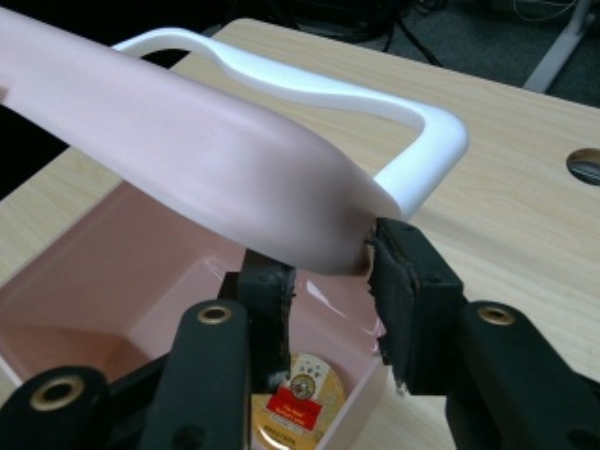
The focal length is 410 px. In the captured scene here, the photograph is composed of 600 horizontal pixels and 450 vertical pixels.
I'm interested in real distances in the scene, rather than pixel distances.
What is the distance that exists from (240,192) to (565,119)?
0.47 metres

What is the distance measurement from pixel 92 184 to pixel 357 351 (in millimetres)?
368

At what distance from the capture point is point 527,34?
153.3 centimetres

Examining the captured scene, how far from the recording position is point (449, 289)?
2.83 inches

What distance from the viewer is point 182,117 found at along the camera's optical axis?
0.08 metres

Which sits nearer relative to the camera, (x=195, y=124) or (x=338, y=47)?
(x=195, y=124)

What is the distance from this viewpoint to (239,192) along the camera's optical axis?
7.8 centimetres

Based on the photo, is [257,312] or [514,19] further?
[514,19]

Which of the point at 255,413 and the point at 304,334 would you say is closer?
the point at 255,413

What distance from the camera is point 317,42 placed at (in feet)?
1.91

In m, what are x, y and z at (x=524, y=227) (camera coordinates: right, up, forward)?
(0.199, -0.002, 0.362)

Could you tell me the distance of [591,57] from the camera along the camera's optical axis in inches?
55.39

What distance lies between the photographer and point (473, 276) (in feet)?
1.13

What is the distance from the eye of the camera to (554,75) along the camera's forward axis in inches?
52.93

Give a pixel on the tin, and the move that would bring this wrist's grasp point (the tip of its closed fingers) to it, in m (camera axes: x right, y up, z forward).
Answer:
[300, 398], offset (-0.007, -0.115, 0.172)

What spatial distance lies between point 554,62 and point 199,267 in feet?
4.92

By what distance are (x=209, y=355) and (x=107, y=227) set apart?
26.4cm

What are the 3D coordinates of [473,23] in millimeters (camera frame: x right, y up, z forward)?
(694, 808, 1624)
